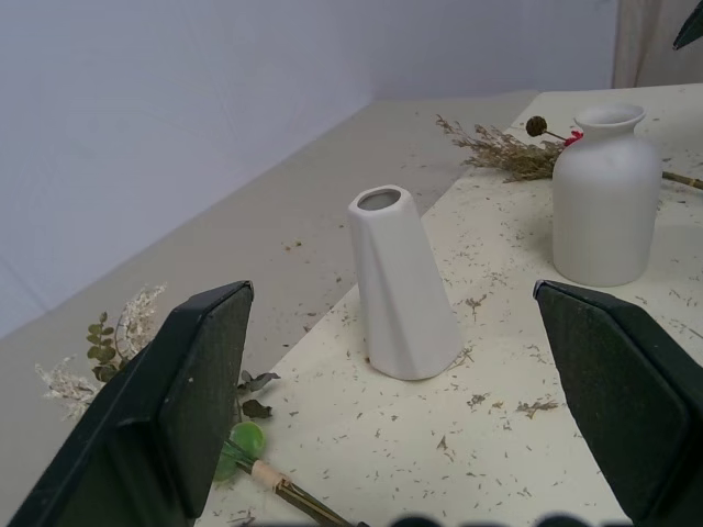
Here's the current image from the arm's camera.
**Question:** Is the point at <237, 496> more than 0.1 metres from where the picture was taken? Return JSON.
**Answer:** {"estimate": true}

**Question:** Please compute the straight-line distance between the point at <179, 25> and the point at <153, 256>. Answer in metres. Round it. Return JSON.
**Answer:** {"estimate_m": 0.35}

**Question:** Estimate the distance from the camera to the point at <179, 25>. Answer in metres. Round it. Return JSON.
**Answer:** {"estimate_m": 0.63}

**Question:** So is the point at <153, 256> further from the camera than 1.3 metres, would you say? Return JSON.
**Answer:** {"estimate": false}

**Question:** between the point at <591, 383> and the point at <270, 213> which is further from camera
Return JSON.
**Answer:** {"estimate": "point at <270, 213>"}

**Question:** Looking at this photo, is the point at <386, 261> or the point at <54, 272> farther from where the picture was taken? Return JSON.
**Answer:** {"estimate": "point at <54, 272>"}

